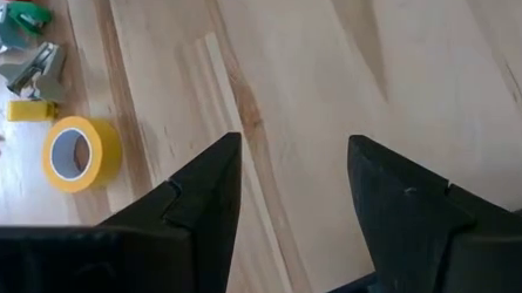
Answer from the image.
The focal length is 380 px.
the tape roll width across = 64 millimetres
distance from camera to the tape roll = 301 millimetres
